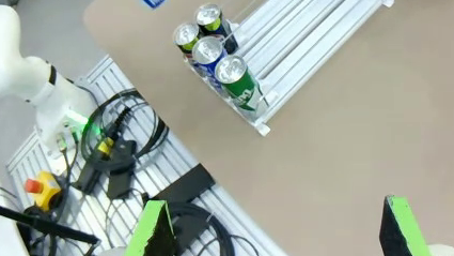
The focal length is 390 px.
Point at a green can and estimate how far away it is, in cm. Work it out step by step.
Position in the image: (233, 74)
Endpoints: (229, 92), (251, 76)
Span in pixels = √((251 - 229)² + (92 - 76)²) = 27 px
Physical span ≈ 4.4 cm
Depth = focal length × physical span / span in pixels = 390 × 4.4 / 27 = 63.6 cm
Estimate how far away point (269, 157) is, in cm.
66.6
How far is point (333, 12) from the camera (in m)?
0.784
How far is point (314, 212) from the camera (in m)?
0.600
